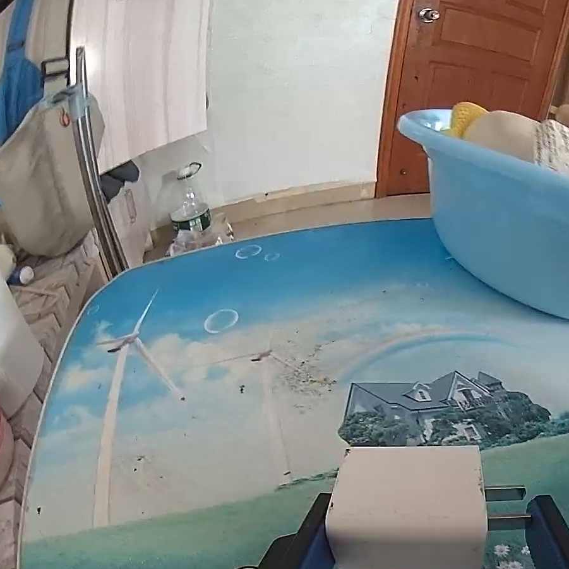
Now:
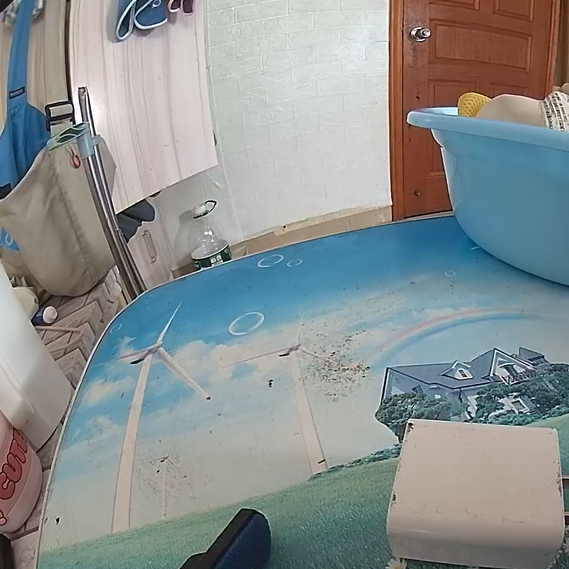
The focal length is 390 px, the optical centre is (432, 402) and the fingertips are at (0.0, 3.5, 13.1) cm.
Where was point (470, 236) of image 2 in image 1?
[445, 245]
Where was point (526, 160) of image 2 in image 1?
[508, 192]
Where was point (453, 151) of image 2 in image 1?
[438, 167]
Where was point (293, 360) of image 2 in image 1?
[265, 367]
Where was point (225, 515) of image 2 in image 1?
[202, 518]
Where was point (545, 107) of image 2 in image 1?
[537, 136]
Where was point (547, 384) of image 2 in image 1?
[500, 412]
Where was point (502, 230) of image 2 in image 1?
[477, 249]
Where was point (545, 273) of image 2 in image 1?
[514, 294]
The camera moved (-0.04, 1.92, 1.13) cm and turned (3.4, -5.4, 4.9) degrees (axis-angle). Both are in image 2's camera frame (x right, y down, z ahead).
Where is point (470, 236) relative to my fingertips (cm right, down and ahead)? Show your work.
Match in image 1: (445, 245)
Lens distortion: too large to triangulate
Depth ≈ 24.2 cm
Right of the camera ≈ 2.6 cm
Down from the camera ≈ -11.0 cm
Offset = (right, down, depth) − fingertips = (2.6, -11.0, 24.2) − (0.0, 3.5, 13.1) = (2.6, -14.5, 11.1) cm
Between the fingers? no
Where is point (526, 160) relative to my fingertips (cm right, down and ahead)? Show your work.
Match in image 1: (508, 192)
Lens distortion: too large to triangulate
Depth ≈ 15.0 cm
Right of the camera ≈ 4.3 cm
Down from the camera ≈ -11.1 cm
Offset = (right, down, depth) − fingertips = (4.3, -11.1, 15.0) − (0.0, 3.5, 13.1) = (4.3, -14.6, 1.9) cm
Between the fingers? no
